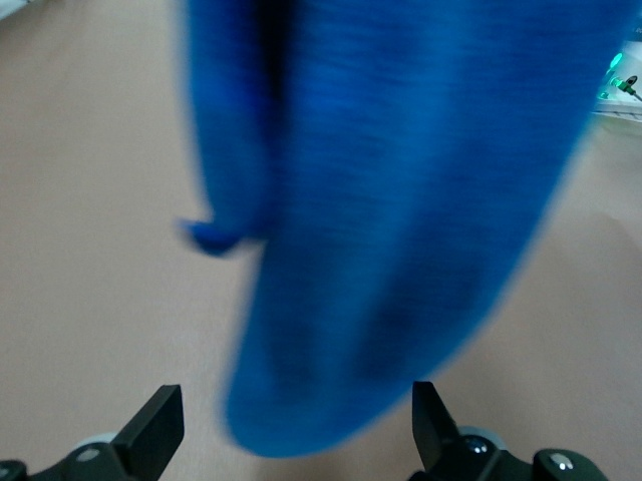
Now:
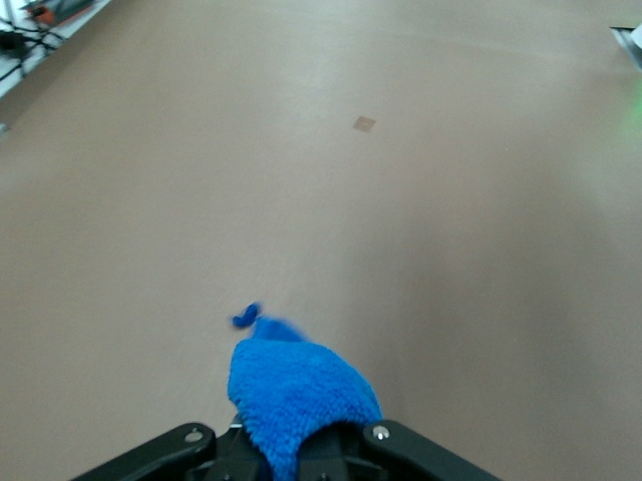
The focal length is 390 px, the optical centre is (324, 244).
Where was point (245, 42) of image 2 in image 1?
[174, 59]
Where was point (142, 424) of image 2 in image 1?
out of view
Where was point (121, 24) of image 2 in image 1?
[28, 34]
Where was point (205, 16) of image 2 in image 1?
[129, 33]
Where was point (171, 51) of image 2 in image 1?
[88, 64]
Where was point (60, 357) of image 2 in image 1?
out of view
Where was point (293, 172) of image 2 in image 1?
hidden
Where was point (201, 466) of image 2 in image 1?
on the gripper
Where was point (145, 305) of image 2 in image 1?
[41, 346]
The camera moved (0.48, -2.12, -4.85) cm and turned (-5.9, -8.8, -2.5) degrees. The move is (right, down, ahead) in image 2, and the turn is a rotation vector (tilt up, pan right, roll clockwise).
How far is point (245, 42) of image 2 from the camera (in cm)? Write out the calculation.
Same point in image 1: (174, 59)
Lens distortion: small
With the camera's turn undone = (174, 59) rotated by (5.9, 8.8, 2.5) degrees = (242, 12)
Disparity in y = 12 - 42 = -30 px
Pixels from centre = 12 - 244 = -232 px
Depth = (focal length × move down - pixels from centre × move ahead) / disparity = (390 × (-2.12) - (-232) × (-4.85)) / (-30) = (-826.8 - 1125.2) / (-30) = -1952 / (-30) = 65.1 cm
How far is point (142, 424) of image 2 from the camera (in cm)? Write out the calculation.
Same point in image 1: out of view, so can't triangulate
Depth by eye ≈ 29.3 cm
